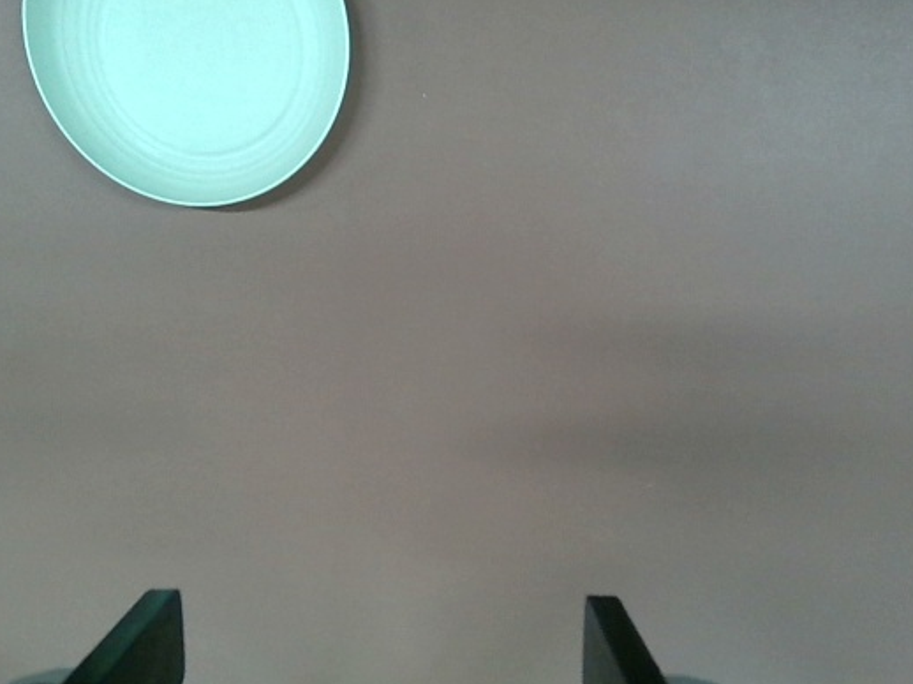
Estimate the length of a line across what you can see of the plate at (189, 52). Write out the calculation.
True size ≈ 22.6 cm
Edge pixels: (32, 69), (348, 69)
Apparent size = 348 − 32 = 316 px
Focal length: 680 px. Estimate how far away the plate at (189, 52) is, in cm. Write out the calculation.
Depth = focal length × true size ÷ apparent size = 680 × 22.6 ÷ 316 = 48.6 cm
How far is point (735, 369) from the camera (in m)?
0.573
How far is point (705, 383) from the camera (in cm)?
57.6
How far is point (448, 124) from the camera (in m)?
0.520
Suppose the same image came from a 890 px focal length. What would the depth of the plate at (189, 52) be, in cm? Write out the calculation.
Depth = focal length × true size ÷ apparent size = 890 × 22.6 ÷ 316 = 63.7 cm
